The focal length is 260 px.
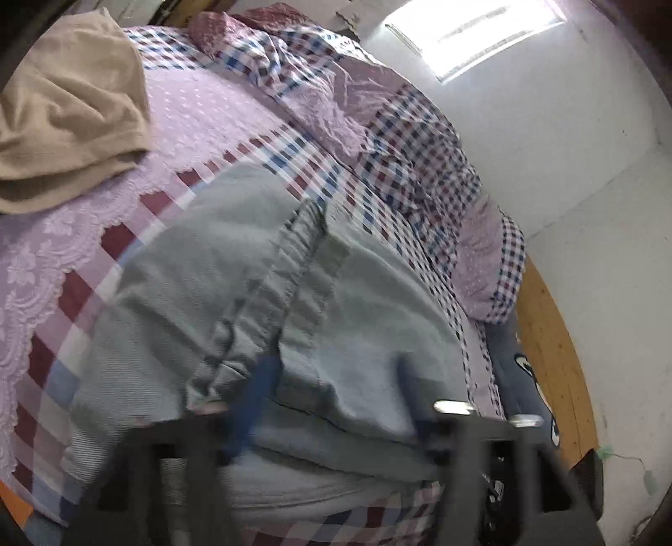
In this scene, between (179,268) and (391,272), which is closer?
(179,268)

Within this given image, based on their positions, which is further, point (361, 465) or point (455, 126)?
point (455, 126)

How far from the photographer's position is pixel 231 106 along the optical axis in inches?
13.54

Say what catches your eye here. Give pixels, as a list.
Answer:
- wooden floor (554, 370)
- checked bed (71, 290)
- beige garment (71, 114)

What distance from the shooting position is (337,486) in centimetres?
14.0

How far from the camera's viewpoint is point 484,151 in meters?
1.07

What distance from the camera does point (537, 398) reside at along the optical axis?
65.9 cm

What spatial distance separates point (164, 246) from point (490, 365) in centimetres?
104.7

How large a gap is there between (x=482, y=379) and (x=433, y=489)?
0.55 meters

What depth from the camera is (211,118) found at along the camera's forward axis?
285 mm

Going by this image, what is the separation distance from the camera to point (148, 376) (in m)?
0.10

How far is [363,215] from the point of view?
486 mm

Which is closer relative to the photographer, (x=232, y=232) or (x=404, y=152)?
(x=232, y=232)

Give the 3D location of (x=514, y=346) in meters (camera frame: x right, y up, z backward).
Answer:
(0.800, -0.238, -0.906)

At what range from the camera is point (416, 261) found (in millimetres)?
600

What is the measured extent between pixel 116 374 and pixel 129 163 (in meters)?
0.16

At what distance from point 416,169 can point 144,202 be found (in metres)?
0.85

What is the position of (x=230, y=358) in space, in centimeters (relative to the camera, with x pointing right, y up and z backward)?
(-5.6, -3.8, -13.4)
